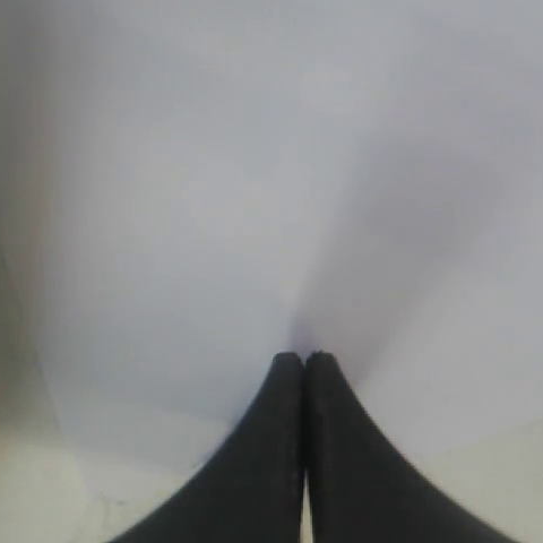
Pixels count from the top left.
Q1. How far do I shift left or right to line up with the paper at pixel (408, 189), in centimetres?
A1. right 2.4

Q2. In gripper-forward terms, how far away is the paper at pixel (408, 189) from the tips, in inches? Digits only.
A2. 0.8

